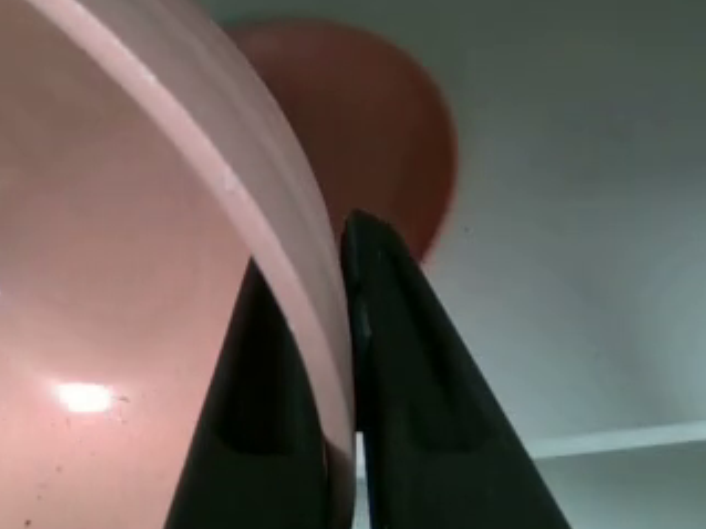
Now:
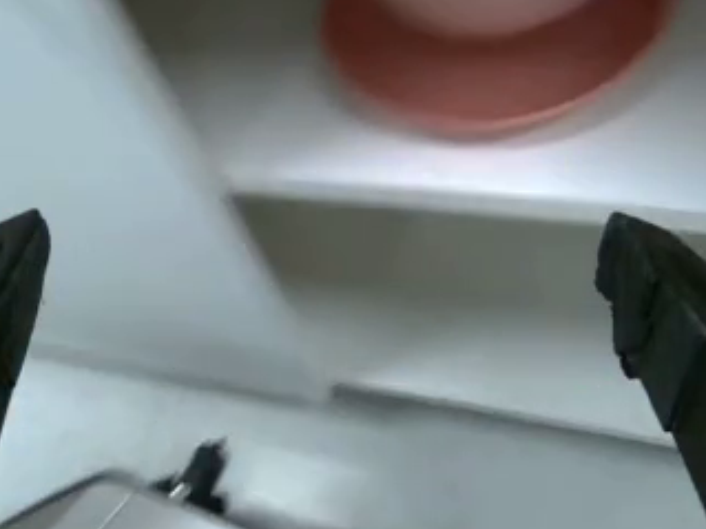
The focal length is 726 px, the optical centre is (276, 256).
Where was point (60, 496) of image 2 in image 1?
out of view
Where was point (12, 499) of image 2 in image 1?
out of view
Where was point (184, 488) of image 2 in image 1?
out of view
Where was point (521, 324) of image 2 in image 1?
hidden
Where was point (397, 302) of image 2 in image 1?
hidden
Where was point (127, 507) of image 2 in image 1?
out of view
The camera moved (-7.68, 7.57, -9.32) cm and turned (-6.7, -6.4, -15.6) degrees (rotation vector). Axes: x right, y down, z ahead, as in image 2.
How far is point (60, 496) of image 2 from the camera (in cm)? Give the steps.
Same point in image 1: out of view, so can't triangulate
Depth: about 51.7 cm
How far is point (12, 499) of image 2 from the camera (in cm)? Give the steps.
Same point in image 1: out of view, so can't triangulate
Depth: about 78.1 cm
